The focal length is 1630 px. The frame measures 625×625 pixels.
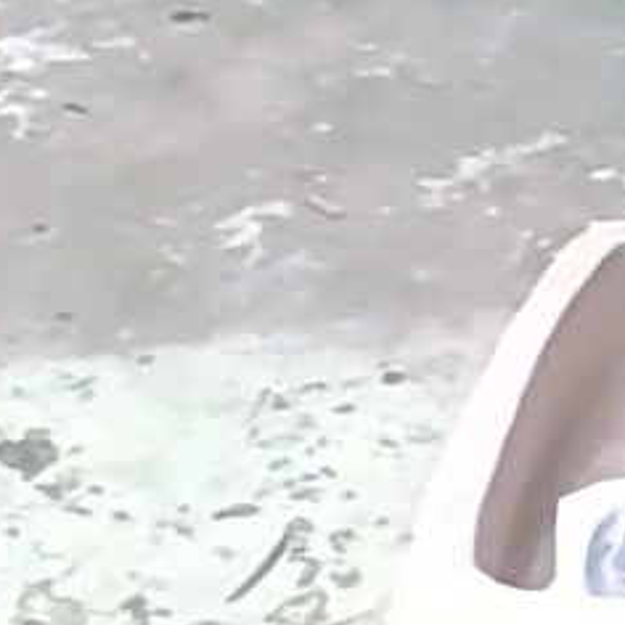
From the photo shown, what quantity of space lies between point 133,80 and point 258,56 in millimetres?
120

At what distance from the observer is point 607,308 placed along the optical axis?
3.124 ft

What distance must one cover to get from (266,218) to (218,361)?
203 millimetres

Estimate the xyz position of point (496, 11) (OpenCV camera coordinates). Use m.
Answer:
(0.189, -0.310, 1.660)

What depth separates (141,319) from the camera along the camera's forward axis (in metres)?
1.13

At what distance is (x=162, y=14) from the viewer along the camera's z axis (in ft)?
5.51

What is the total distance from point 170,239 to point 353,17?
48.1 centimetres

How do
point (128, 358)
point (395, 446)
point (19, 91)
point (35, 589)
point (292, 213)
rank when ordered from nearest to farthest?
point (35, 589) → point (395, 446) → point (128, 358) → point (292, 213) → point (19, 91)

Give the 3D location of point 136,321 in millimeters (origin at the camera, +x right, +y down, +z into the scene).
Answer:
(-121, 6, 1135)

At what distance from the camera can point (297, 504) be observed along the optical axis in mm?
952

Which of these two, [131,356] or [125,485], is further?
[131,356]

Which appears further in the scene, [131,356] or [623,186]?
[623,186]

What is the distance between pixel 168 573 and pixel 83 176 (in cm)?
54.5

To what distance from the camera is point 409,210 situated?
128.0 centimetres

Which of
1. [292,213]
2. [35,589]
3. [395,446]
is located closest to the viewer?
[35,589]

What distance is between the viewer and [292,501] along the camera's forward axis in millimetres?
955

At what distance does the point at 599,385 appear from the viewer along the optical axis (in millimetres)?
950

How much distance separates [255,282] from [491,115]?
37.4cm

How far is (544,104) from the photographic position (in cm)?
147.2

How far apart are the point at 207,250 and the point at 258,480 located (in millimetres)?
287

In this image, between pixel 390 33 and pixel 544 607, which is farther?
pixel 390 33

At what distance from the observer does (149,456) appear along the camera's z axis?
99.5 cm

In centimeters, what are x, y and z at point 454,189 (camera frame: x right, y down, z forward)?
(11.5, -10.0, 131.4)
